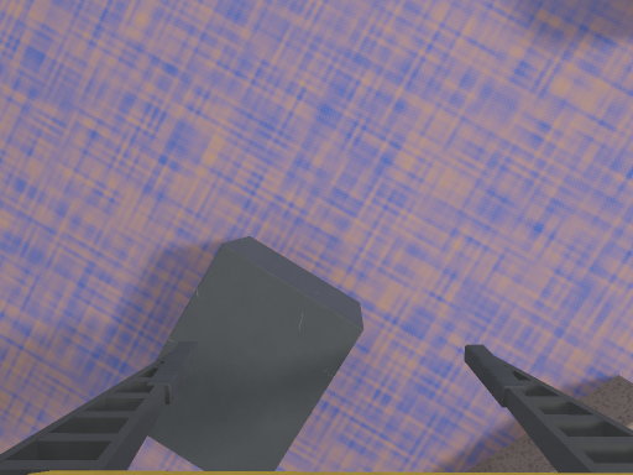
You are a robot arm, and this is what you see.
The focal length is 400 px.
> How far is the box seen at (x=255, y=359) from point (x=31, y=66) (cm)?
about 23.2 cm
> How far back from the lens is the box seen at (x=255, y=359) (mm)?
about 195 mm
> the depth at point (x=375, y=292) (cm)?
about 24.5 cm
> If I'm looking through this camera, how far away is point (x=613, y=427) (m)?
about 0.111 m
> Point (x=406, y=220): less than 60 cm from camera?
yes
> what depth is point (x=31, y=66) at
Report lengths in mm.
about 251 mm
